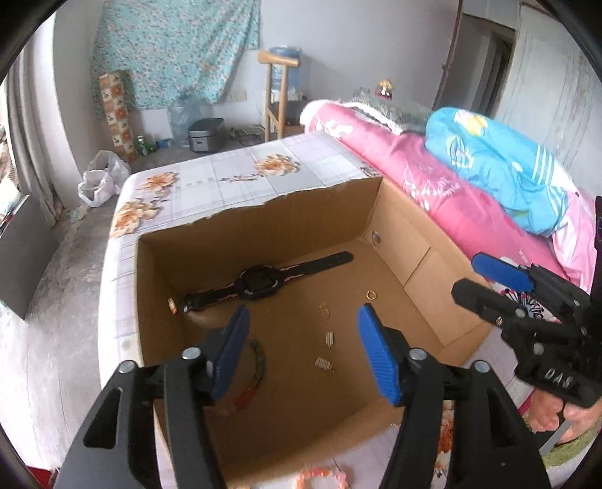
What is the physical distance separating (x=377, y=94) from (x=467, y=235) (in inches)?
38.57

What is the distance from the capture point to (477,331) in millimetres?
180

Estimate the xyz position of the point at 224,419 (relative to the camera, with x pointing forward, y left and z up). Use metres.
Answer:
(0.184, 0.079, -0.171)

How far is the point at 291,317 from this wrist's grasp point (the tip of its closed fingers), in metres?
0.148

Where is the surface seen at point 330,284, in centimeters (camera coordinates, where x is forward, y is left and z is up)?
(30.6, -3.9, -4.1)

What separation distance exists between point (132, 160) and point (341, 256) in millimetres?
1884

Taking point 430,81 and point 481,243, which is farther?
point 430,81

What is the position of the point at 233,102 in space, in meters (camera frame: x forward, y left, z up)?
(1.581, 0.566, 1.272)

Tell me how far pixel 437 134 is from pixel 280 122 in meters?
0.624

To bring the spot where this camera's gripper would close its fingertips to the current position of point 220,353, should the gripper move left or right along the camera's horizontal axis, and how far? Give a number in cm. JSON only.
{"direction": "left", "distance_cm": 3.0}

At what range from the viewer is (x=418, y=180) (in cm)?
45.8

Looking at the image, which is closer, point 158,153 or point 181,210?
point 181,210

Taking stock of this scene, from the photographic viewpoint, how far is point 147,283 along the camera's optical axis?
174 mm

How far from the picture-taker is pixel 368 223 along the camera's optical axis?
0.343m

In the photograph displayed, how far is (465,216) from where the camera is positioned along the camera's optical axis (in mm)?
385

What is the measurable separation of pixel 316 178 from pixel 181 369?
46.3 cm

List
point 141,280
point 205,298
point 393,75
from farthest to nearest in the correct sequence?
point 393,75 > point 205,298 > point 141,280

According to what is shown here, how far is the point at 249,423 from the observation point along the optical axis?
18.5cm

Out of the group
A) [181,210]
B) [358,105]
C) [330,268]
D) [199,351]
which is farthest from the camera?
[358,105]

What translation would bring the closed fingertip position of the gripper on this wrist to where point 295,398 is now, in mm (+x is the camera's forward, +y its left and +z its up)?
(78, 6, -118)

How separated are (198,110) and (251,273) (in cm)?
179.4

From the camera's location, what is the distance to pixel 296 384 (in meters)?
0.219

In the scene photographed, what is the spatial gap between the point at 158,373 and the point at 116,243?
0.379 m

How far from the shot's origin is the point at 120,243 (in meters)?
0.317

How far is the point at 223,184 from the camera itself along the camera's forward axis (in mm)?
444

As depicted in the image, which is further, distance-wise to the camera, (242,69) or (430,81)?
(430,81)

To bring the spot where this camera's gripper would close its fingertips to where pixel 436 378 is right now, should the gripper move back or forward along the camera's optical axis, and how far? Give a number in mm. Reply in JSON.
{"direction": "back", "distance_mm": 71}
